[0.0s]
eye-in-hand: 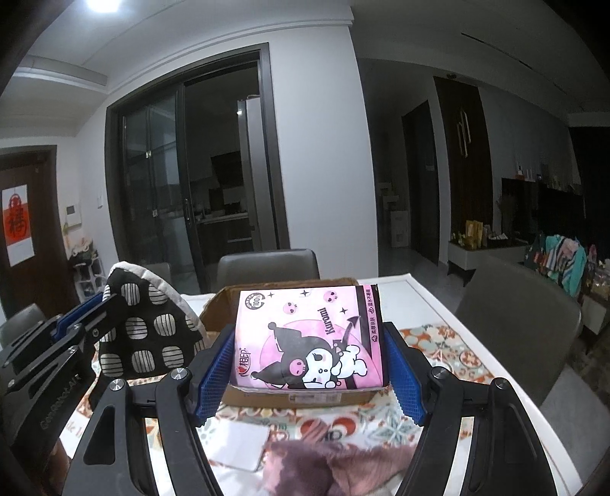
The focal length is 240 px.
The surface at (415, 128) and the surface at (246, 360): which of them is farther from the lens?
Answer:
the surface at (415, 128)
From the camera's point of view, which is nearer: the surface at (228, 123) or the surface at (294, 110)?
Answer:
the surface at (294, 110)
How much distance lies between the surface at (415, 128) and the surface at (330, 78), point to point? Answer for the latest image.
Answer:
2.02 meters
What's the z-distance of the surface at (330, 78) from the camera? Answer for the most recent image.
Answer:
1.20 meters
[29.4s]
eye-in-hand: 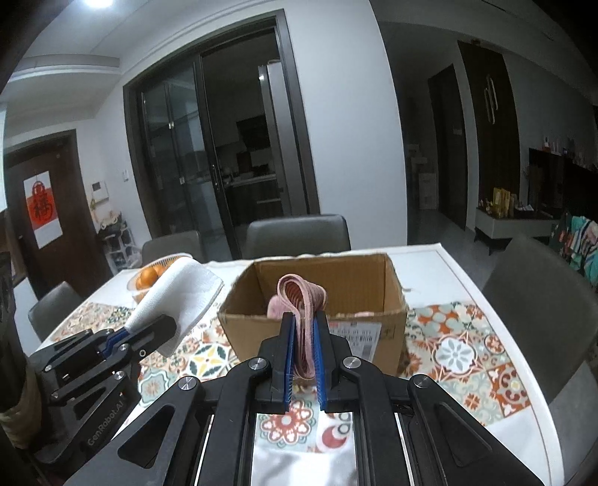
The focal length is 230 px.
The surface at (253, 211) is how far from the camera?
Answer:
3.58 meters
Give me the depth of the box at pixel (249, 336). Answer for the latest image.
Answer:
0.28 meters
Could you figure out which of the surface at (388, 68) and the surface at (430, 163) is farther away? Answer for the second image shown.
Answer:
the surface at (430, 163)
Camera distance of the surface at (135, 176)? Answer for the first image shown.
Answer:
1.49 meters
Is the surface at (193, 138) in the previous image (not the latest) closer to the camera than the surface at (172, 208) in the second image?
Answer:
no
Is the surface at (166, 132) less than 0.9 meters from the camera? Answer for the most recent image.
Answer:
no
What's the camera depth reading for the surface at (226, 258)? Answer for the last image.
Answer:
1.94 meters
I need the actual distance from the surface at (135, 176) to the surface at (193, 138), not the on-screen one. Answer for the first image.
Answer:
2.15 meters
